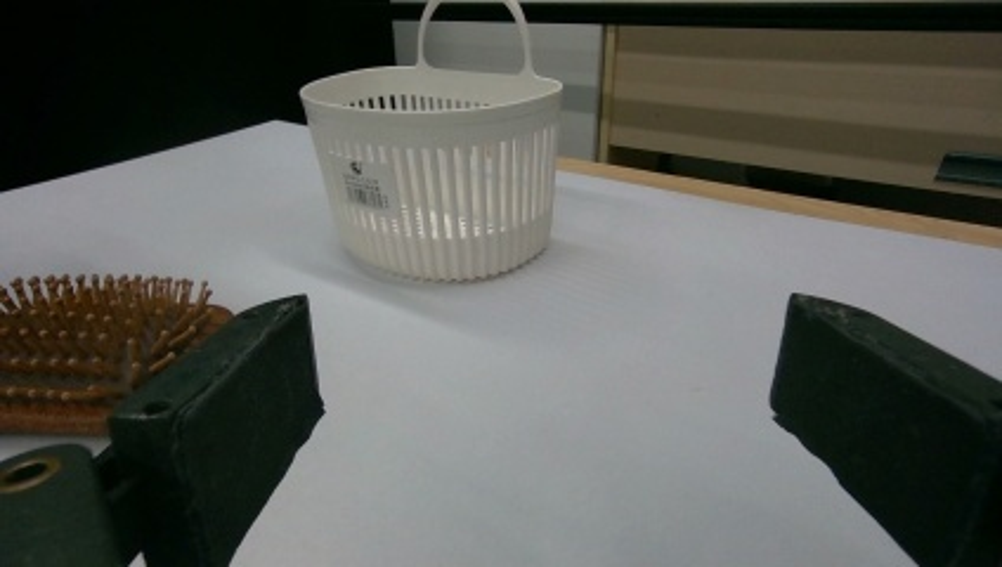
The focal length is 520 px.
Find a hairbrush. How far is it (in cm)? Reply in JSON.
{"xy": [95, 331], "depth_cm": 22.3}
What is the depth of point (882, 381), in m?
0.070
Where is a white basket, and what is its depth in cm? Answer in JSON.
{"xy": [436, 135], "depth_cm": 25.2}
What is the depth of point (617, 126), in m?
1.481
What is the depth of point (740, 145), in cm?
133.4
